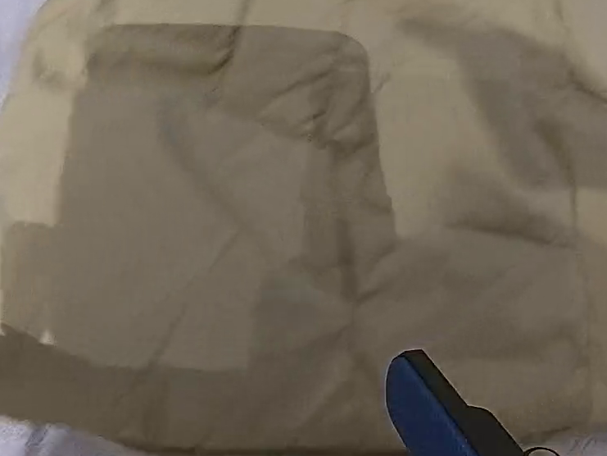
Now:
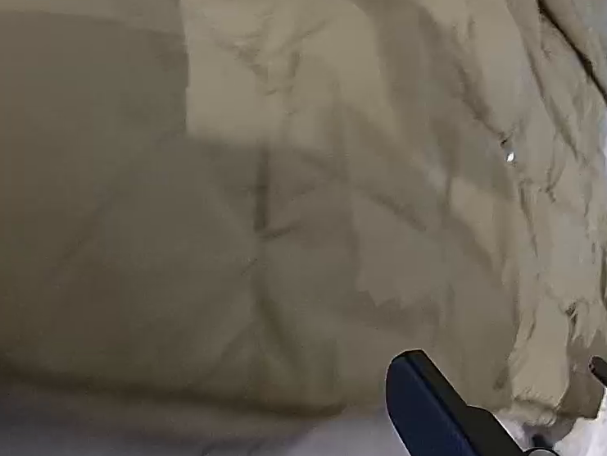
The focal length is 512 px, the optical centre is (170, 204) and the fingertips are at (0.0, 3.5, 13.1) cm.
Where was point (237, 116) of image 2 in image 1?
[311, 197]
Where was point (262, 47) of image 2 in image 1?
[328, 124]
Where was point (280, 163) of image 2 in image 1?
[362, 229]
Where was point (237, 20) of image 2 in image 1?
[297, 108]
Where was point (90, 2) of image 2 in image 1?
[148, 151]
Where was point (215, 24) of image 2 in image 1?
[277, 119]
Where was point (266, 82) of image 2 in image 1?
[339, 155]
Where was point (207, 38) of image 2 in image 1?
[273, 136]
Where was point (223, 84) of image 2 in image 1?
[295, 173]
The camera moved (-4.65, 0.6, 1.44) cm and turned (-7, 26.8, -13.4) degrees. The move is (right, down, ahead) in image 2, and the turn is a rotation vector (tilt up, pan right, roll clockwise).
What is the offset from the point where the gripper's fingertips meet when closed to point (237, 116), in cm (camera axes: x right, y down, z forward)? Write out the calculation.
Same point in image 1: (311, 197)
Lens distortion: small
With the camera's turn undone = (311, 197) rotated by (7, -26.8, 13.4) degrees = (74, 139)
Disparity in x = 74 − 237 = -163 px
Pixels from centre = 74 − 170 = -96 px
Depth = (focal length × move right − pixels from centre × move ahead) / disparity = (512 × (-4.65) − (-96) × 1.44) / (-163) = (-2380.8 − (-138.24)) / (-163) = -2242.56 / (-163) = 13.8 cm
Right of the camera = (x − centre x) × depth / focal length = (237 − 170) × 13.8 / 512 = 1.8 cm
Down from the camera = (y − centre y) × depth / focal length = (116 − 204) × 13.8 / 512 = -2.4 cm
Offset = (right, down, depth) − fingertips = (1.8, -2.4, 13.8) − (0.0, 3.5, 13.1) = (1.8, -5.9, 0.7) cm
If I closed now, would that point be between the fingertips? no
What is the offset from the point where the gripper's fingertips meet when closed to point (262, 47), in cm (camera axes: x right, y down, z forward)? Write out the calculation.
Same point in image 1: (328, 124)
Lens distortion: small
With the camera's turn undone = (328, 124) rotated by (7, -26.8, 13.4) degrees = (107, 73)
Disparity in x = 107 − 262 = -155 px
Pixels from centre = 107 − 170 = -63 px
Depth = (focal length × move right − pixels from centre × move ahead) / disparity = (512 × (-4.65) − (-63) × 1.44) / (-155) = (-2380.8 − (-90.72)) / (-155) = -2290.08 / (-155) = 14.8 cm
Right of the camera ≈ 2.8 cm
Down from the camera ≈ -4.7 cm
Offset = (right, down, depth) − fingertips = (2.8, -4.7, 14.8) − (0.0, 3.5, 13.1) = (2.8, -8.2, 1.7) cm
If I closed now, would that point be between the fingertips? no
